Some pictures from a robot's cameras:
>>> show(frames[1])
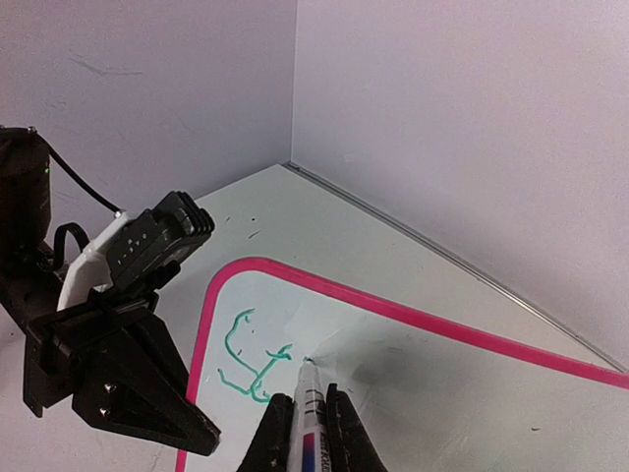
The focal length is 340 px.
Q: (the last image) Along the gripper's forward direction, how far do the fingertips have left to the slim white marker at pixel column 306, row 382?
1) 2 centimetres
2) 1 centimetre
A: 2)
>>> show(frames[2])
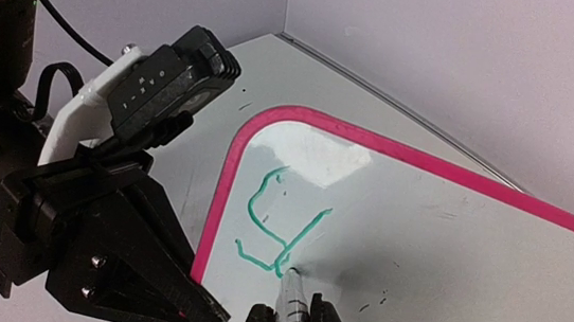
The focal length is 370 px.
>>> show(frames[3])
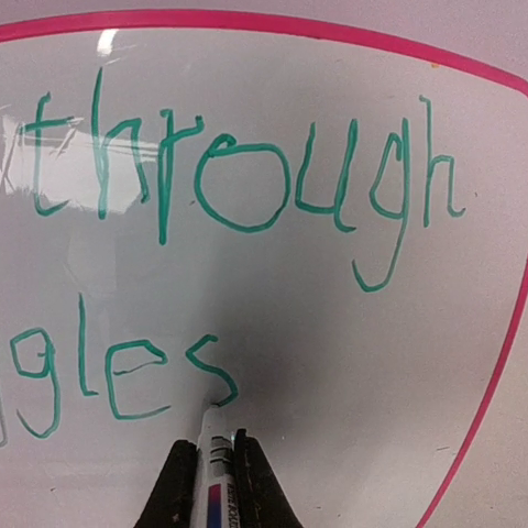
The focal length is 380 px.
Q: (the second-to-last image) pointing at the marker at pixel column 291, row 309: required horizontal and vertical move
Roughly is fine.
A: Left: 0 centimetres; up: 1 centimetre.
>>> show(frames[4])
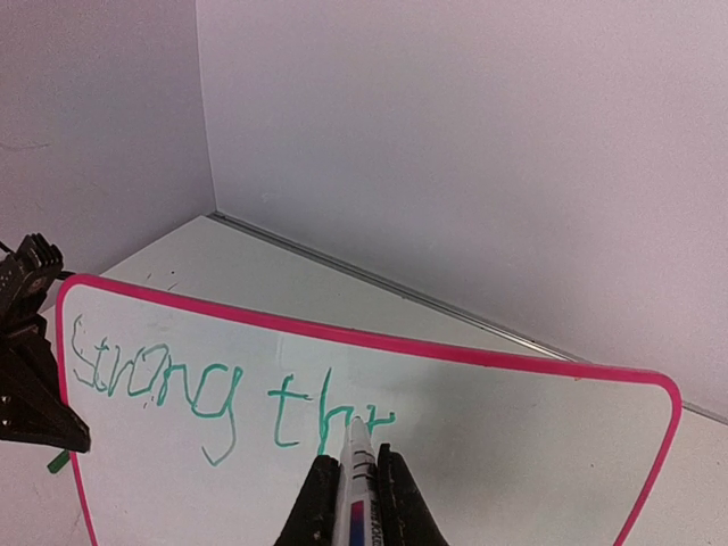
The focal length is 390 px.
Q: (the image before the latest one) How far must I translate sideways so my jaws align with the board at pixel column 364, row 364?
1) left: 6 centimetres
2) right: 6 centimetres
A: 2)
